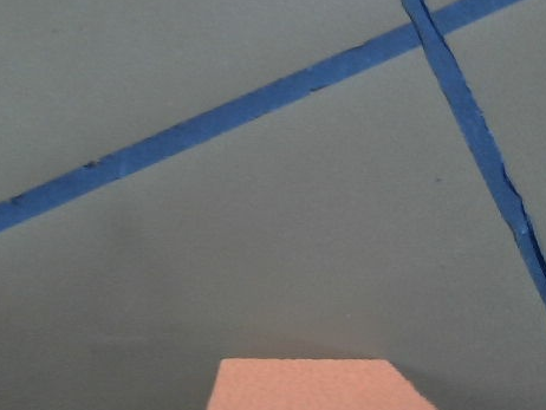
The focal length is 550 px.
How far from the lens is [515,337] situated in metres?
0.204

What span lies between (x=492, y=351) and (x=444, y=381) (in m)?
0.021

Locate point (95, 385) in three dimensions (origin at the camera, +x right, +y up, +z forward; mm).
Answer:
(-65, -66, 202)

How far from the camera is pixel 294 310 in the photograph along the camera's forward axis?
20.4 centimetres

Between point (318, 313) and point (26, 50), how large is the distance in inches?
5.86

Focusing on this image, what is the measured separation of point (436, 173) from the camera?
20.7 centimetres

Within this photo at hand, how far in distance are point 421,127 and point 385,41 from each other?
36 mm

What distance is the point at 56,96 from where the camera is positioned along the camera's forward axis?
8.22 inches

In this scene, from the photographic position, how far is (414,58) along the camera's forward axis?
0.210m

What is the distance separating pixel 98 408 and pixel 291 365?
73 millimetres

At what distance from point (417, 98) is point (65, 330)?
15.8cm

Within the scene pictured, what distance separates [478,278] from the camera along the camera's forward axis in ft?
0.672

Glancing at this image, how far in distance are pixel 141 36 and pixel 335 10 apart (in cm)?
7.5

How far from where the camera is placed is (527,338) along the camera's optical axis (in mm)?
204

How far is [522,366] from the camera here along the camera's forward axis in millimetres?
203

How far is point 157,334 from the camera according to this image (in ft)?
0.666

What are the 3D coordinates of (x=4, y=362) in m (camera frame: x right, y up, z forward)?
(-0.099, -0.058, 0.202)

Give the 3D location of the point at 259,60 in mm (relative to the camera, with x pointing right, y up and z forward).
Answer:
(-5, 55, 210)
